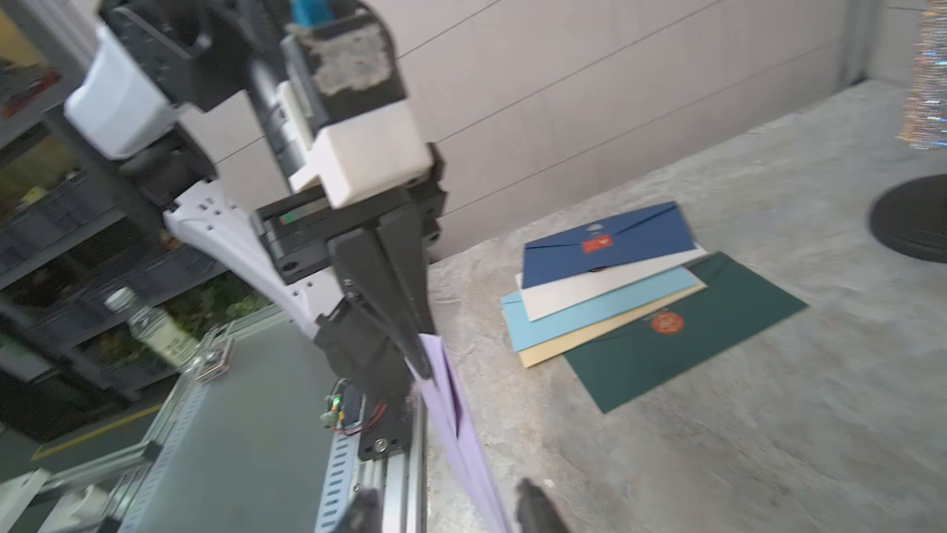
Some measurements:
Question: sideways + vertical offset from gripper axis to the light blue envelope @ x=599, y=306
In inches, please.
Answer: right: 7.5, down: 6.2

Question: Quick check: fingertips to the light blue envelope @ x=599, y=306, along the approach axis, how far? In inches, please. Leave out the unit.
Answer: 14.3

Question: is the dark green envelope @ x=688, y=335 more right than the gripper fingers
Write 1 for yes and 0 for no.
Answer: 1

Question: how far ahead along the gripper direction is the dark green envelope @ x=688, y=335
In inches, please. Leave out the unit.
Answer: 11.3

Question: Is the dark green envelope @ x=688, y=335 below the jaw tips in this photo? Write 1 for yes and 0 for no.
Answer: 0

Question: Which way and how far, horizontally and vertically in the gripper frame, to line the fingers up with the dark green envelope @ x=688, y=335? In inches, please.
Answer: right: 10.1, down: 5.7

